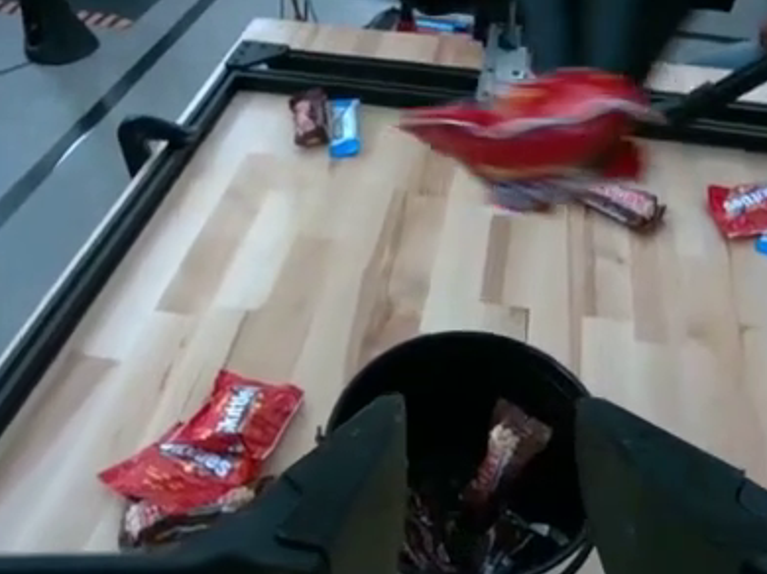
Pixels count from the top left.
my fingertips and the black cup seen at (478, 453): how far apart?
0.319 m
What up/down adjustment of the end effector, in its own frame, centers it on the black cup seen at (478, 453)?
0.174 m down
